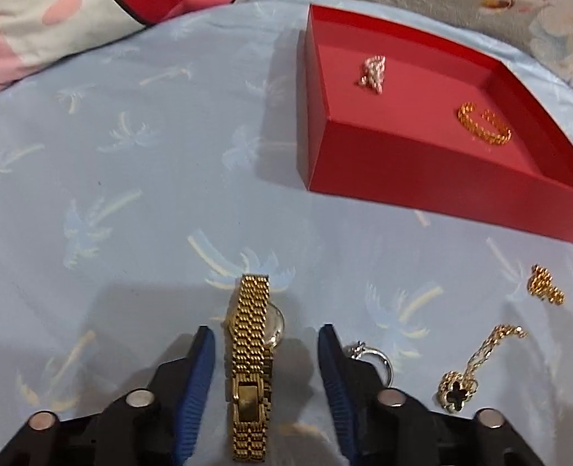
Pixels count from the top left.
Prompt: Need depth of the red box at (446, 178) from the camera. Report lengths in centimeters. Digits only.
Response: 17.4

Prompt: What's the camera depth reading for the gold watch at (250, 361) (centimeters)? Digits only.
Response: 11.8

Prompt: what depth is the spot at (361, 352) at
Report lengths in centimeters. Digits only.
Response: 13.4

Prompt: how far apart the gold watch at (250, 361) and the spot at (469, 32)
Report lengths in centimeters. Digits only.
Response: 54.4

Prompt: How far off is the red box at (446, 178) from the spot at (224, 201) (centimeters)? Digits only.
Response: 12.3

